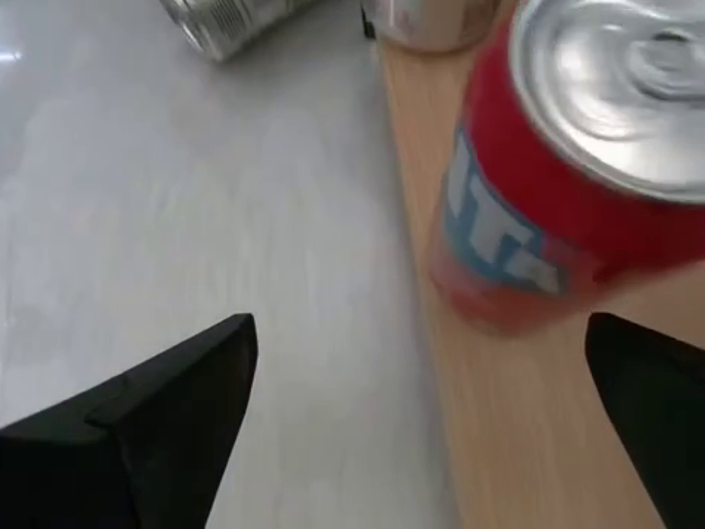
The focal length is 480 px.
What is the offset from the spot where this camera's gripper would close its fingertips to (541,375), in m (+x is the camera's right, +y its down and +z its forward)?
(0.057, 0.024, 0.073)

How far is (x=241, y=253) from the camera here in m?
0.251

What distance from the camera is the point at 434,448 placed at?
217 mm

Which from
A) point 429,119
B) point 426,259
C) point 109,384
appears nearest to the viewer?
point 109,384

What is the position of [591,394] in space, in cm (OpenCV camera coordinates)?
(9.2, 5.0, 17.7)

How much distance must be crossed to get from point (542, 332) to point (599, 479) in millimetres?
57

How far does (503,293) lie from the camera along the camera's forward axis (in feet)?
0.424

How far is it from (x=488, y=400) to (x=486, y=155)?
0.386 ft

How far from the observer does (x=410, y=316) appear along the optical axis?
0.235m

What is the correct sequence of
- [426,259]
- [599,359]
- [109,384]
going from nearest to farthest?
[109,384], [599,359], [426,259]

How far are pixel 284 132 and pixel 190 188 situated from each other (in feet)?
0.197

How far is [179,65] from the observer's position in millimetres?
286

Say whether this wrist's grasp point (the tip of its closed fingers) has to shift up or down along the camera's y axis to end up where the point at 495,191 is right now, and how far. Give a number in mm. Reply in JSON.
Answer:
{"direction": "up", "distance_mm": 33}

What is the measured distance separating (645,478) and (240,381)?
0.081m

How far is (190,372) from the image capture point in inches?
3.00

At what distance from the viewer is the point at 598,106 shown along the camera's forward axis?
77 mm

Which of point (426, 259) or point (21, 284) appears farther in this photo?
point (21, 284)

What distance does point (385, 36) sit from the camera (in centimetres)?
21.9

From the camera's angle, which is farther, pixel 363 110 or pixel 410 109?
pixel 363 110

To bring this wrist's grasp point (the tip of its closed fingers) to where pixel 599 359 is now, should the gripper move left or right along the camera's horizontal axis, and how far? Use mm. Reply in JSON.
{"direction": "right", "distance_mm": 40}

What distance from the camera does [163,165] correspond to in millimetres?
268

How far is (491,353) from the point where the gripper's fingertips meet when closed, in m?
0.087

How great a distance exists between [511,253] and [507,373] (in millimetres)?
94

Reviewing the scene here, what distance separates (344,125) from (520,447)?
18.6 cm

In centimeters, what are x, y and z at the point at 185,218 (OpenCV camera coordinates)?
(-8.9, -2.5, 25.9)

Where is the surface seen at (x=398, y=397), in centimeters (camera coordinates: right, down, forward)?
(2.2, 6.3, 22.4)

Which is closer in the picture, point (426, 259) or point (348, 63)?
point (426, 259)
